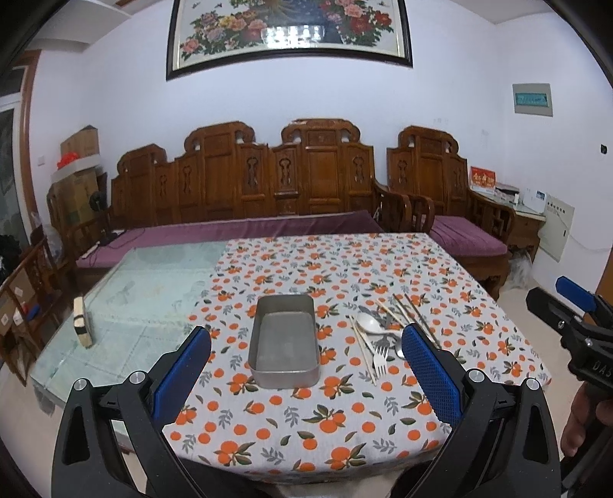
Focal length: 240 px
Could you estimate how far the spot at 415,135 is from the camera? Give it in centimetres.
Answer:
137.6
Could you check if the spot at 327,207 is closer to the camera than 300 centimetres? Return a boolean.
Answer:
true
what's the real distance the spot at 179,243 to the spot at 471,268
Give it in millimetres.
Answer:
1664
